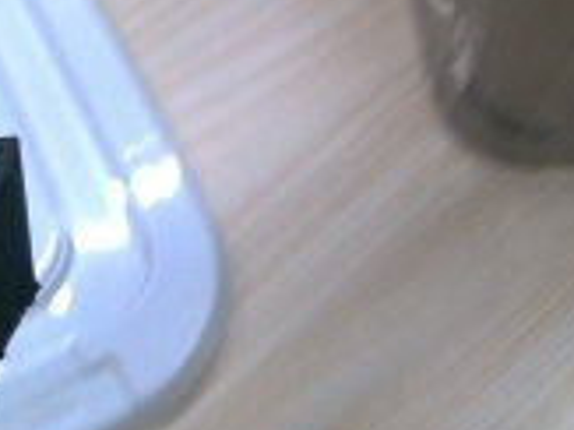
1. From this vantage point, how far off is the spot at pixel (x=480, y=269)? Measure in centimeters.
21.4 centimeters
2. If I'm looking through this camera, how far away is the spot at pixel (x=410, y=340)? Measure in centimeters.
20.6 centimeters
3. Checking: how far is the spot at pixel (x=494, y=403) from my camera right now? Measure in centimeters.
20.1 centimeters
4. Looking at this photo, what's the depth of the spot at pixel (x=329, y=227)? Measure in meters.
0.218 meters
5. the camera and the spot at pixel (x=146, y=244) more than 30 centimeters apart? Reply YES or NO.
NO
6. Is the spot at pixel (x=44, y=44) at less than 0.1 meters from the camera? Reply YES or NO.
NO
